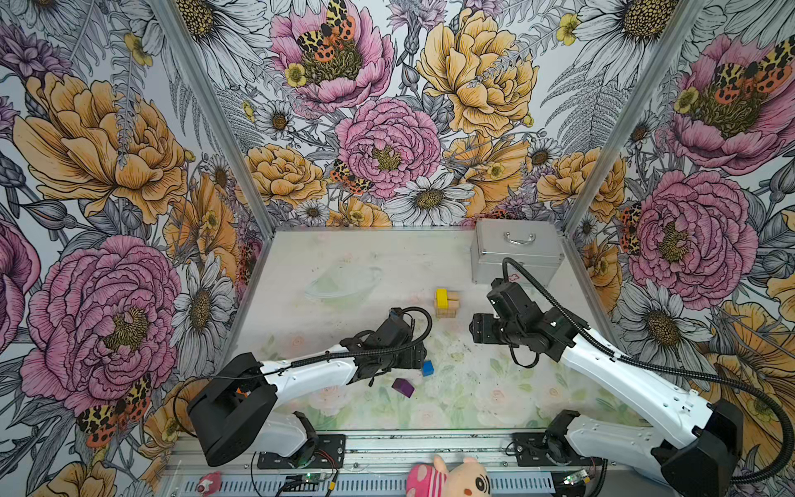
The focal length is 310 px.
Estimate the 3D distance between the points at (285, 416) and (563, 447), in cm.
57.5
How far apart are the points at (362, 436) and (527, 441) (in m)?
0.41
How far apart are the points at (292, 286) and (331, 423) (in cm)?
45.8
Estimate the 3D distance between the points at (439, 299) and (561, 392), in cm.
41.0
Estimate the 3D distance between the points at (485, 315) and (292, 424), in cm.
45.4
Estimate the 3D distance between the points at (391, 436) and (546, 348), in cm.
48.1
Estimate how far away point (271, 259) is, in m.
1.16
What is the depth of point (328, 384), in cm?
56.3
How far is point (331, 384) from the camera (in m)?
0.56
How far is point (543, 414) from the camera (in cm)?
81.6
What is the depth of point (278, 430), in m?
0.55
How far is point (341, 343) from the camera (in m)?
0.62
